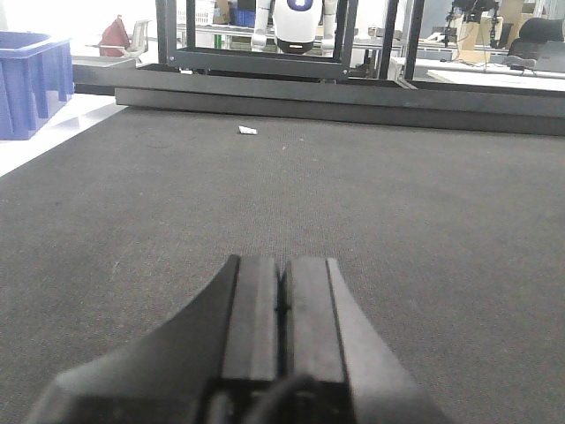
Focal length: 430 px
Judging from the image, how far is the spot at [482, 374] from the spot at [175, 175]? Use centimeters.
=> 43.0 cm
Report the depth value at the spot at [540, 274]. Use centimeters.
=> 41.4 cm
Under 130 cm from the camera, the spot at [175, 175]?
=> Yes
